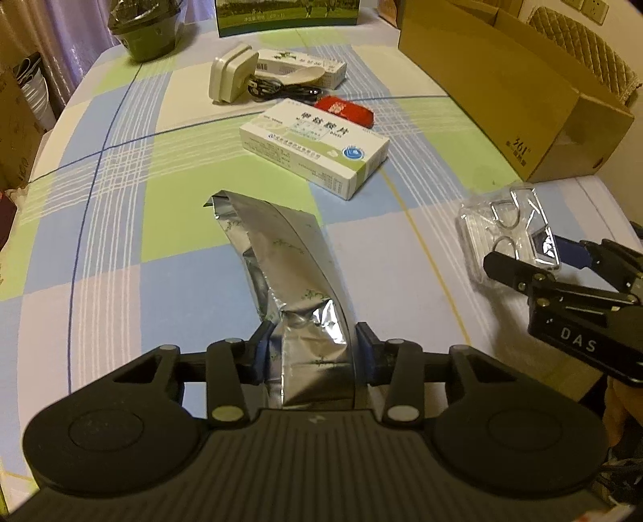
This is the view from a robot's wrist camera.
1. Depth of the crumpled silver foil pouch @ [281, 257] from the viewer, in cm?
13.2cm.
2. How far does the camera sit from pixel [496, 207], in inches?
7.8in.
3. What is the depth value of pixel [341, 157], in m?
0.232m.
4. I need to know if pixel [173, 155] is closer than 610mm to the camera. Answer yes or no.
Yes.
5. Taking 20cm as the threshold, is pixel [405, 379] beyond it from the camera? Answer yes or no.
No.
